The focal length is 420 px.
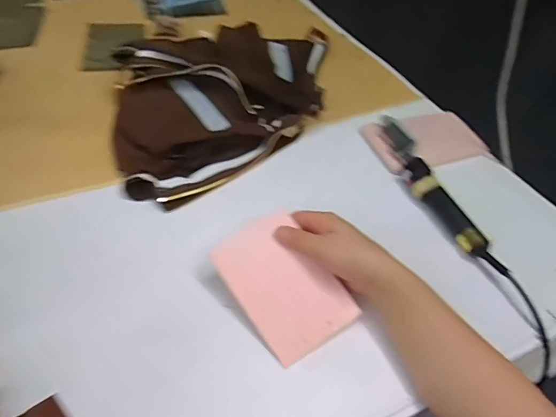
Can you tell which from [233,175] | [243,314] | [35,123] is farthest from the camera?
[35,123]

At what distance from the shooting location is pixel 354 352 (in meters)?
0.460

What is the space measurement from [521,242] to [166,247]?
446 mm

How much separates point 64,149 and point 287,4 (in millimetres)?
614

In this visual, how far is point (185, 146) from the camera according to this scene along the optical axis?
60.1 cm

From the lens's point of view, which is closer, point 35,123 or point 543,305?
point 543,305

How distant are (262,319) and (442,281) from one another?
260 millimetres

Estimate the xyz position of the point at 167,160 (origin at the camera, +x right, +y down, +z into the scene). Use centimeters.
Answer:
(-15.3, -6.6, 58.7)

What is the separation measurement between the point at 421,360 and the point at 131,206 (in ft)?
1.265

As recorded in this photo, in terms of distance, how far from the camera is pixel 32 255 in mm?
477

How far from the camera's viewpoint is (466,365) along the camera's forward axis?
398mm

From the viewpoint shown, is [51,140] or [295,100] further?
[51,140]

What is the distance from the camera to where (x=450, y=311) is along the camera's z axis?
421mm

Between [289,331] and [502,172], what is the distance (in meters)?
0.421

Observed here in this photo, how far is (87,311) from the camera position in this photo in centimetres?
45.2

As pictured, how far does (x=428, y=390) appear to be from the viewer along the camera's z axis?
406 millimetres

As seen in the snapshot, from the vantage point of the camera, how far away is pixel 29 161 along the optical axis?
774 millimetres

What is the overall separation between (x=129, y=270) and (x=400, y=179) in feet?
1.272

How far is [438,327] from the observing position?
41.4 centimetres

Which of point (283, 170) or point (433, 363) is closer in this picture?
point (433, 363)

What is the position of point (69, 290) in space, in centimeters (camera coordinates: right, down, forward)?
(-22.6, 8.9, 46.1)

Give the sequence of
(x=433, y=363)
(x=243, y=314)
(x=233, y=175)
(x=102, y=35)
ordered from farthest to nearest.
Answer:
(x=102, y=35)
(x=233, y=175)
(x=243, y=314)
(x=433, y=363)

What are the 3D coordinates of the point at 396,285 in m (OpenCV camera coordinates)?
(0.121, 0.078, 0.432)
